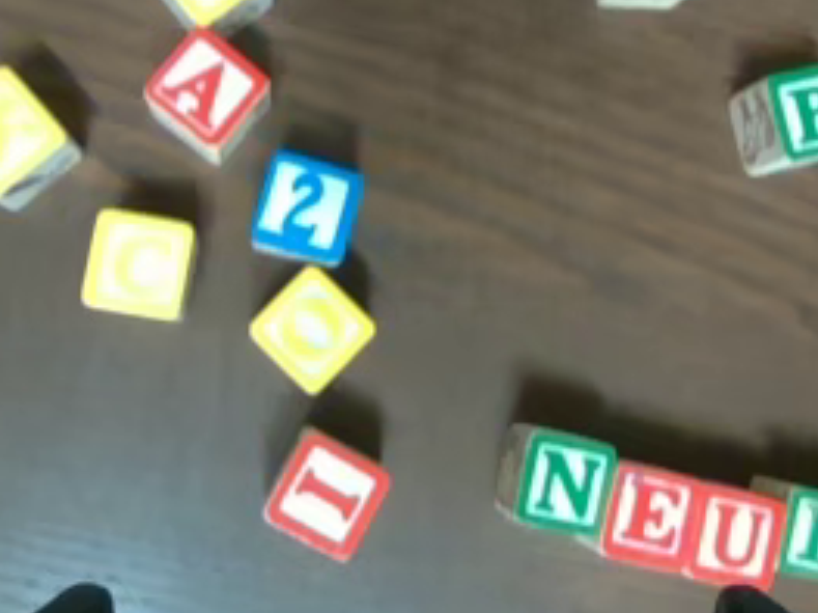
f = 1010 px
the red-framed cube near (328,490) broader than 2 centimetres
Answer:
Yep.
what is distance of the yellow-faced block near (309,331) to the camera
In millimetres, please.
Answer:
316
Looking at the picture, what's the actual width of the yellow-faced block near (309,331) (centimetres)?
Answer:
2.9
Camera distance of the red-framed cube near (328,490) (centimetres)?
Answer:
31.4
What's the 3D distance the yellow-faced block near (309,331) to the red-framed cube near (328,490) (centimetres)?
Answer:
5.0
